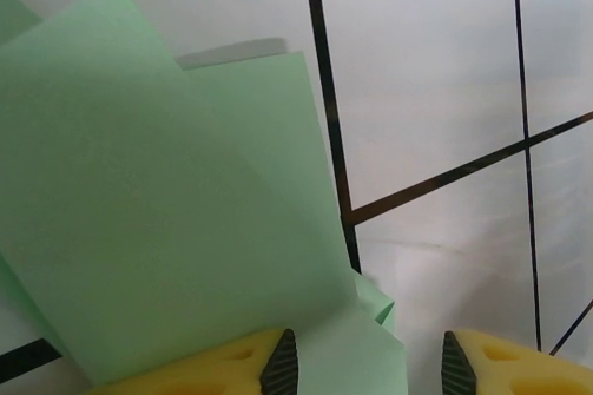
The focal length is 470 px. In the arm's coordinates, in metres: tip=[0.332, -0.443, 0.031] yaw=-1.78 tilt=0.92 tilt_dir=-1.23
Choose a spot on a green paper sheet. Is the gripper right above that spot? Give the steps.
Green paper sheet: pixel (165, 202)
Going straight down, the gripper lands at: (324, 334)
Offset right in the picture ≈ -0.035 m
Offset up in the picture ≈ 0.031 m
Picture right, in the arm's axes = (cos(yaw), sin(yaw)) = (cos(-1.78), sin(-1.78)) = (-0.208, -0.978)
Picture up, in the arm's axes = (-sin(yaw), cos(yaw)) = (0.978, -0.208)
Move = offset right × picture right + offset up × picture up = -0.035 × (-0.208, -0.978) + 0.031 × (0.978, -0.208) = (0.038, 0.028) m
Target = tip + move = (0.332, -0.443) + (0.038, 0.028) = (0.370, -0.415) m
Distance to move = √(0.038² + 0.028²) = 0.047 m
Lined up (within 0.02 m)? 0.047 ≥ 0.02, so no
